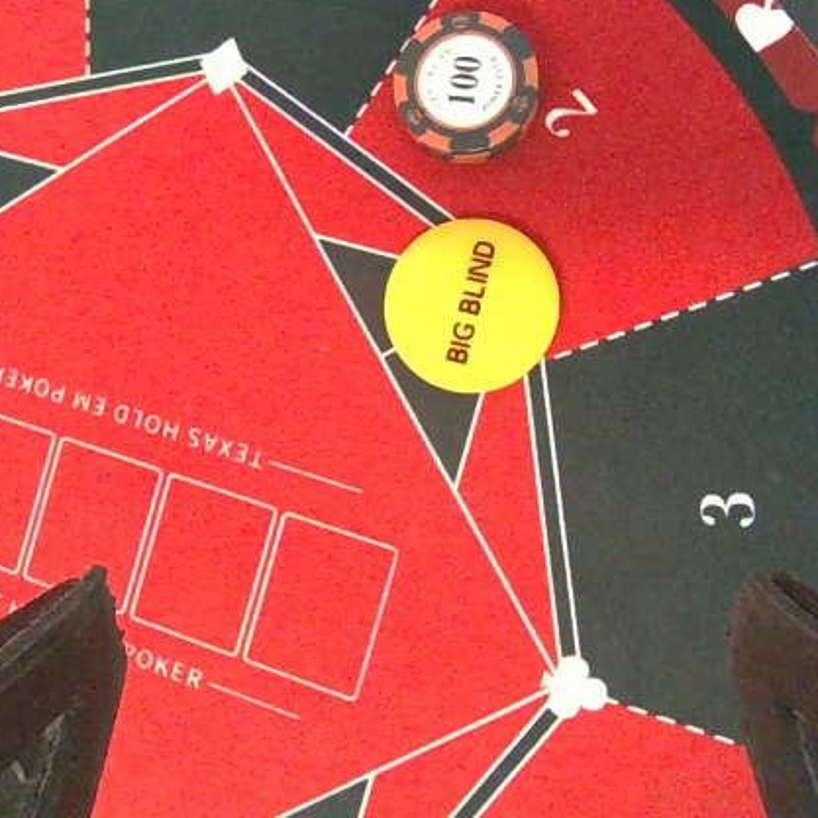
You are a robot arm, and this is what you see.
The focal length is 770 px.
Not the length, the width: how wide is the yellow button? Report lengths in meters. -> 0.048 meters.
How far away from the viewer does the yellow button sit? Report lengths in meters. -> 0.214 meters.
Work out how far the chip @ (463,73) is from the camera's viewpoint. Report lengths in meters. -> 0.210 meters.
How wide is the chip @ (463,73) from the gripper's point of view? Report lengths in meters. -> 0.042 meters.
